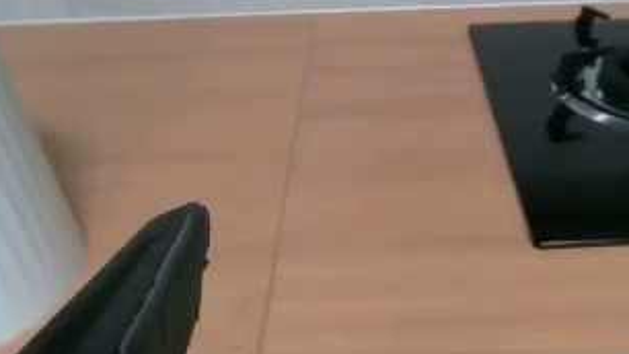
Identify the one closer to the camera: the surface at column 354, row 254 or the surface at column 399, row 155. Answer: The surface at column 354, row 254
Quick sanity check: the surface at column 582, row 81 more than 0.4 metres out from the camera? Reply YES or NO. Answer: YES
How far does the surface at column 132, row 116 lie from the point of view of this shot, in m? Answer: 0.697 metres
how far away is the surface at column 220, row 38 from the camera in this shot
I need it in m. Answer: 0.840 metres
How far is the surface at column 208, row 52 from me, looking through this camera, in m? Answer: 0.807 metres
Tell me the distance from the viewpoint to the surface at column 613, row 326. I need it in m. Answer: 0.425 metres
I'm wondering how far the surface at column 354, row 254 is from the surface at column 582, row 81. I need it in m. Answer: 0.346 metres
